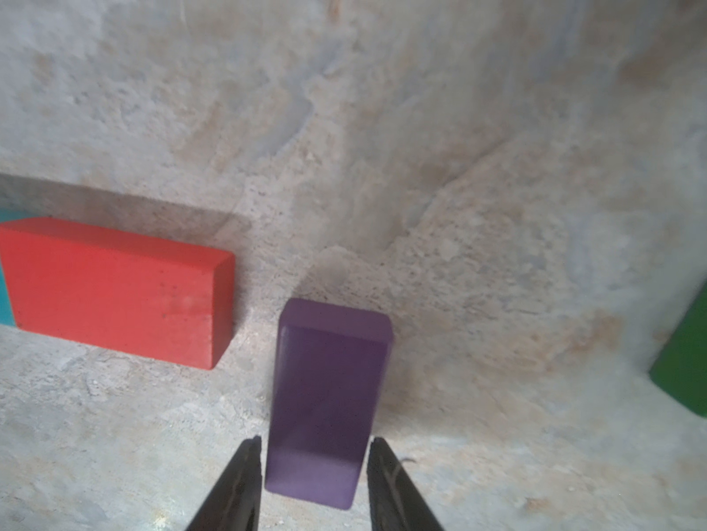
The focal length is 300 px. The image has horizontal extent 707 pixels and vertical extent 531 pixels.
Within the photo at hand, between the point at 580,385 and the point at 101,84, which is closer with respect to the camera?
the point at 101,84

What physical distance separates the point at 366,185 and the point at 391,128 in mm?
14

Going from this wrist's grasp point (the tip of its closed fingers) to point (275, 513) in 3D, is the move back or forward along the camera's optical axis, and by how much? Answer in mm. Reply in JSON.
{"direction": "forward", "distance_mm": 26}

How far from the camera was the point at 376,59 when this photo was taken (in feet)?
0.24

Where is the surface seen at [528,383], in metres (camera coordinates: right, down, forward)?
(0.052, 0.034, 0.097)

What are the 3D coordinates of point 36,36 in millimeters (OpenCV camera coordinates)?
(-82, -56, 69)

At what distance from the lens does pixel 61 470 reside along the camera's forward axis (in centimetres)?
11.6

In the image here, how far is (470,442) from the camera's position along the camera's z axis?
0.343 ft

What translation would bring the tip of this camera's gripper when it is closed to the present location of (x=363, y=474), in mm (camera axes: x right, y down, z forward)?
(15, 19, 18)

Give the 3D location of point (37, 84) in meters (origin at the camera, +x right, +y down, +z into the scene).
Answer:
(-0.086, -0.046, 0.072)

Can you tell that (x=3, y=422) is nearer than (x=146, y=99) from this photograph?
No

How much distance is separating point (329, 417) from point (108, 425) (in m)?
0.10

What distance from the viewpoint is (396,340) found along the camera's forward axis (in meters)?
0.09

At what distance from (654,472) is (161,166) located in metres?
0.17

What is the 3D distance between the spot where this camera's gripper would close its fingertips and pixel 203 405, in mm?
45

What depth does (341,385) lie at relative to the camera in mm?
81

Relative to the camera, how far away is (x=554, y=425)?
0.10m

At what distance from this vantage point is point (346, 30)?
0.231 feet

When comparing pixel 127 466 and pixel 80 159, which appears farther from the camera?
pixel 127 466

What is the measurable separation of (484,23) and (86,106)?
10.1 centimetres

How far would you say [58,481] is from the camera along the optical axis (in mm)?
118

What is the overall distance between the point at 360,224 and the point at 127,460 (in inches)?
5.35

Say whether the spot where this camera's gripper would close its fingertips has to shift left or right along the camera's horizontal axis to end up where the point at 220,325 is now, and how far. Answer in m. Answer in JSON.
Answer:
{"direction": "left", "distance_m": 0.026}

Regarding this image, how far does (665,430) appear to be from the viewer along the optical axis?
0.10m

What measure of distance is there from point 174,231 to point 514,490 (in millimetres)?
141
